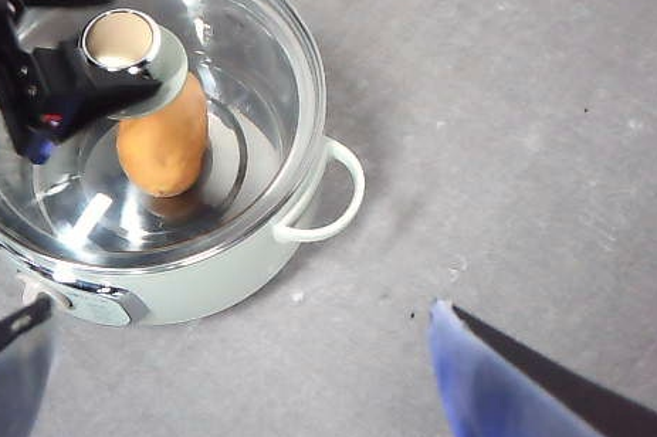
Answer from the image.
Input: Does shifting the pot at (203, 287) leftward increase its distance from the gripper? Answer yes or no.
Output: yes
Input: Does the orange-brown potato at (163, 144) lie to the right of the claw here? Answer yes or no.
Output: no
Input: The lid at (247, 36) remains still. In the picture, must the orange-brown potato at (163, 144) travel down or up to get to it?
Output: up
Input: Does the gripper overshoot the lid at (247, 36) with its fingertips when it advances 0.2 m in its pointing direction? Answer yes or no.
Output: no
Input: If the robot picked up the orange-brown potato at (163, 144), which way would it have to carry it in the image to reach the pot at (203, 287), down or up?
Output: down
